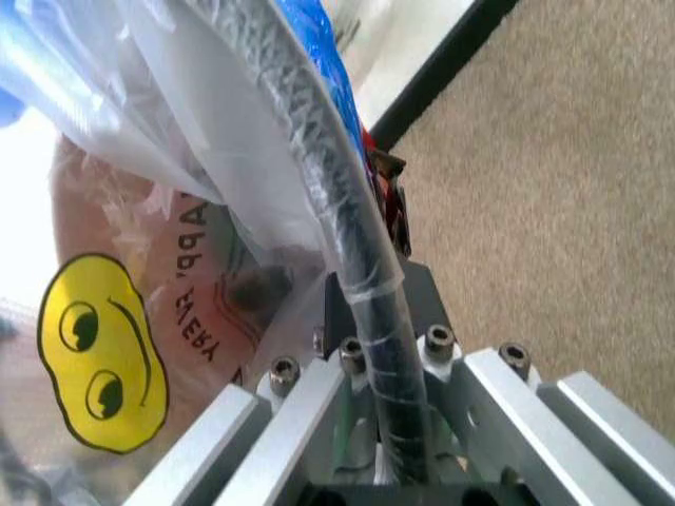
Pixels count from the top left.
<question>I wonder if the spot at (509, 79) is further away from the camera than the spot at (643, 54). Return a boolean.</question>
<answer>True</answer>
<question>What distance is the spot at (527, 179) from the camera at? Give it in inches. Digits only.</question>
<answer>16.2</answer>
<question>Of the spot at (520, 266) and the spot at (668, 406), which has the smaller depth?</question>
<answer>spot at (668, 406)</answer>
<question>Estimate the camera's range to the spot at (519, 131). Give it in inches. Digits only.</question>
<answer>16.8</answer>
